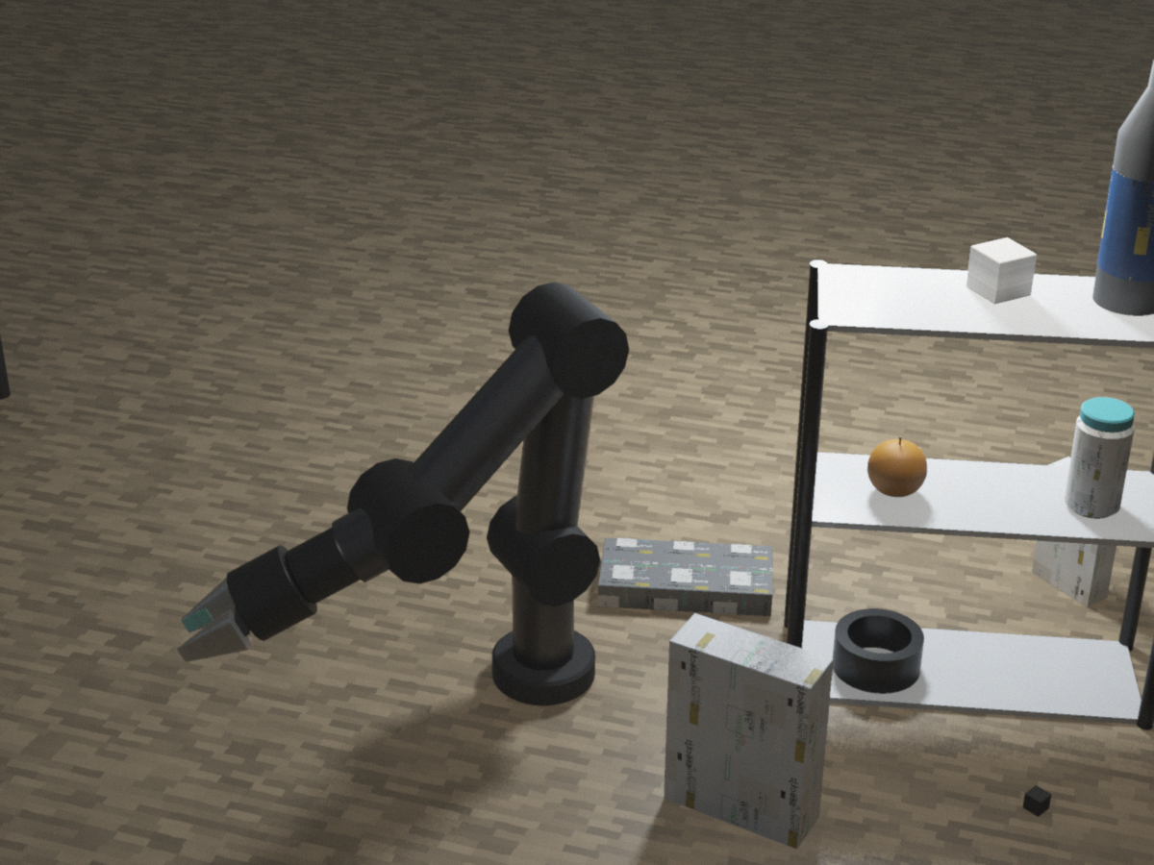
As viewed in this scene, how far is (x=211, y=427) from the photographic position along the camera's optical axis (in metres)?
2.726

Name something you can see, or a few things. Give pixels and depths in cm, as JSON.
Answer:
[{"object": "block", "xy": [1037, 801], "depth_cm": 198.7}, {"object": "cube", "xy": [1001, 270], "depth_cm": 194.6}]

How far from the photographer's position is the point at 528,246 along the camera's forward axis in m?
3.296

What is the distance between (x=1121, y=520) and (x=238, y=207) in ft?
6.362

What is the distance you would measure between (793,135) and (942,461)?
1748 mm

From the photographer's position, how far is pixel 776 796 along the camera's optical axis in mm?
1930

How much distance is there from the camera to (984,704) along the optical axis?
215.1 cm

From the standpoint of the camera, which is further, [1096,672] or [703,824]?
[1096,672]

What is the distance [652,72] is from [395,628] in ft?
7.045

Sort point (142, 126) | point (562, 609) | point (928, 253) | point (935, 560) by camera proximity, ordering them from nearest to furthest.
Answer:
point (562, 609)
point (935, 560)
point (928, 253)
point (142, 126)

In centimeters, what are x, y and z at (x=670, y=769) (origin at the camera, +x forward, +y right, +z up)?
(199.2, 10.1, -36.4)

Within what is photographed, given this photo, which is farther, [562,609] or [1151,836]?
[562,609]

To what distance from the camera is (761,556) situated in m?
2.373

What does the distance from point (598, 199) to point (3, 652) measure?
1609mm

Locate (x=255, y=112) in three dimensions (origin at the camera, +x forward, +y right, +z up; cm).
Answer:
(388.7, -67.8, 67.4)

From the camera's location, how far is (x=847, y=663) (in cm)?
216.9

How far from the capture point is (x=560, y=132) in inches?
149.41

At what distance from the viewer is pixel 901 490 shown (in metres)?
2.059
